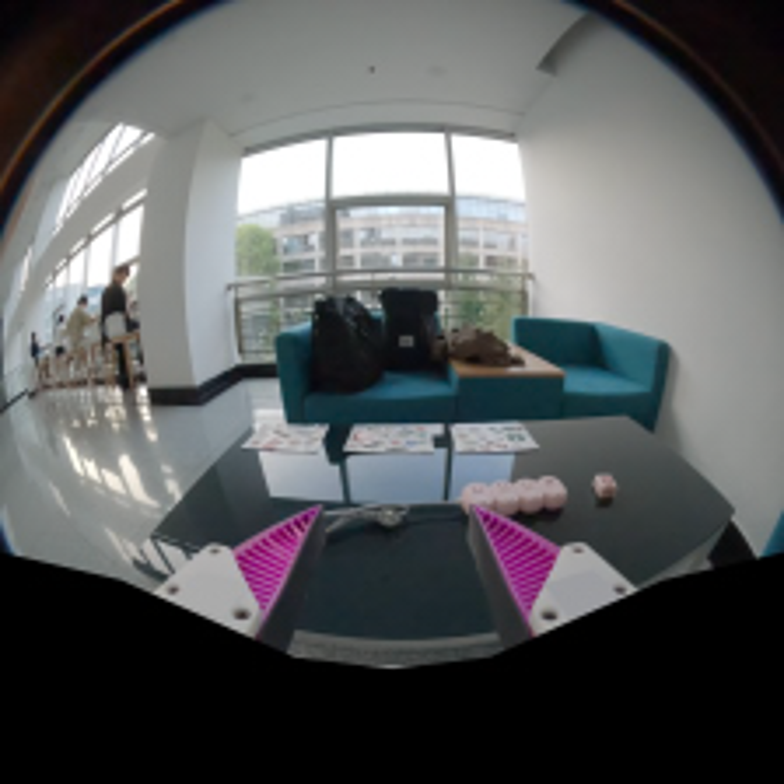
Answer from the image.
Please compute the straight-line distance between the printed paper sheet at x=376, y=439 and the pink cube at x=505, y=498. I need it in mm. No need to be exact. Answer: 377
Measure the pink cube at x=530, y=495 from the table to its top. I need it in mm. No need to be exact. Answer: 33
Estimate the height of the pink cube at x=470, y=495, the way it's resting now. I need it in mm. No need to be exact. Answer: 34
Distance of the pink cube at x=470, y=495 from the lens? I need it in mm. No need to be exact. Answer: 481
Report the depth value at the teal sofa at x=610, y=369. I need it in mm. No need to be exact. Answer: 1508
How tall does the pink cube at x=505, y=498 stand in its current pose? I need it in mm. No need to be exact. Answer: 33
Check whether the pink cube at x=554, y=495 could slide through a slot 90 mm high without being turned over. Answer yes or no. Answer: yes
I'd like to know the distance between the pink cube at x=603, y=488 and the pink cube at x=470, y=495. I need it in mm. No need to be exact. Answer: 275
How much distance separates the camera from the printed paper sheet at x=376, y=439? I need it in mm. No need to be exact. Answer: 759
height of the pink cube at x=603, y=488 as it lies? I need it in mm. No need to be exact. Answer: 28
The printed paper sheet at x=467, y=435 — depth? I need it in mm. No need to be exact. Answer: 760
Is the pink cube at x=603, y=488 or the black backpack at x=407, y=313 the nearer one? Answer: pink cube
